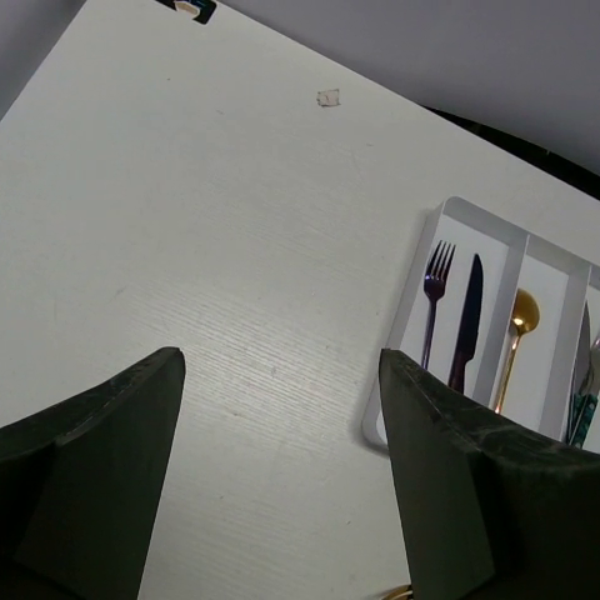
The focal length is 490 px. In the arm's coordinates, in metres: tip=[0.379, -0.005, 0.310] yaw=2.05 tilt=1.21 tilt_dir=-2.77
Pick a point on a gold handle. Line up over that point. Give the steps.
Gold handle: pixel (513, 349)
Where the gripper would land: (195, 425)
Gap right in the image: about 0.318 m
Gap up in the image: about 0.083 m
Image right, in the arm's axes = (cos(yaw), sin(yaw)) = (cos(2.05), sin(2.05)) = (-0.461, 0.887)
Image up, in the arm's axes = (-sin(yaw), cos(yaw)) = (-0.887, -0.461)
Move = gap right * image right + gap up * image up = 0.318 * (-0.461, 0.887) + 0.083 * (-0.887, -0.461) = (-0.220, 0.244) m
Target = tip + move = (0.379, -0.005) + (-0.220, 0.244) = (0.159, 0.239) m
Distance to move = sqrt((-0.220)^2 + 0.244^2) = 0.329 m
Lined up already (within 0.02 m)? 0.329 >= 0.02, so no
